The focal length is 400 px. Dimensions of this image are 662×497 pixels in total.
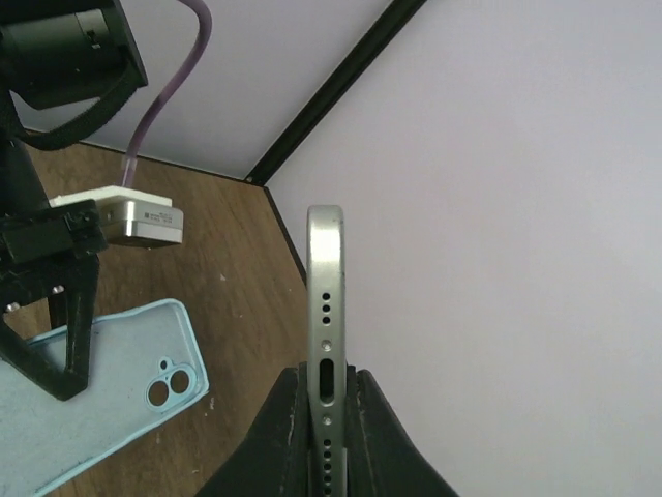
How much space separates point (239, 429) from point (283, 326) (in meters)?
0.177

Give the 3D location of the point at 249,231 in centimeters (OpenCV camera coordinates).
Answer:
(-13.5, -2.9, 68.9)

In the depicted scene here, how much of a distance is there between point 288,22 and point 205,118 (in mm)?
209

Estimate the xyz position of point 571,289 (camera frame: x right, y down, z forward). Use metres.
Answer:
(0.288, 0.048, 0.475)

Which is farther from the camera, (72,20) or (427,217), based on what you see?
(427,217)

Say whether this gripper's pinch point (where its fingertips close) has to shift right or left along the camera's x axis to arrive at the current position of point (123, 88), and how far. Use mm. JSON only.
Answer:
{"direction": "left", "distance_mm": 109}

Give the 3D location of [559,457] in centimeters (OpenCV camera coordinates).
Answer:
(27.2, 24.6, 47.2)

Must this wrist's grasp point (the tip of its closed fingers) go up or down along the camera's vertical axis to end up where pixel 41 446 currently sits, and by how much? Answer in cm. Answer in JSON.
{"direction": "down", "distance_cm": 7.0}

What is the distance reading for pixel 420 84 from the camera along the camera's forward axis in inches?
24.63

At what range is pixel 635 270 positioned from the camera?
1.429ft

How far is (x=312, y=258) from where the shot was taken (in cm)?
8.6

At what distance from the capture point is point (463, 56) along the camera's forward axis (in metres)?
0.581

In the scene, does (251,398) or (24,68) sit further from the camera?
(251,398)

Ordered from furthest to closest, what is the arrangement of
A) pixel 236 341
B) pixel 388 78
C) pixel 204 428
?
1. pixel 388 78
2. pixel 236 341
3. pixel 204 428

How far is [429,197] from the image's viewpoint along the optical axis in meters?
0.604

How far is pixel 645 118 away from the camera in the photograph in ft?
1.438

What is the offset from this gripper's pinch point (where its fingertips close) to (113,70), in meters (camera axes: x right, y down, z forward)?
(-0.112, -0.125, 0.110)

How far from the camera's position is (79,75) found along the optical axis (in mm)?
200

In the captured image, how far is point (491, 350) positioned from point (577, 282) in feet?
0.446

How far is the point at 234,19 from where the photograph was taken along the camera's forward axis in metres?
0.562

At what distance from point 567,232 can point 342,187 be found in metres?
0.362

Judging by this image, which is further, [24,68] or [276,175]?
[276,175]

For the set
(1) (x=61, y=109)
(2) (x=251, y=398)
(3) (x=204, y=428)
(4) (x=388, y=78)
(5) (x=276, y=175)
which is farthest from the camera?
(5) (x=276, y=175)

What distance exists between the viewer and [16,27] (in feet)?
0.597

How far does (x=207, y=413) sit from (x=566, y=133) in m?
0.535

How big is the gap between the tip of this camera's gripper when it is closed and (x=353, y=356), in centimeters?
60.0

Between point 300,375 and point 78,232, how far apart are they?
17.4 centimetres
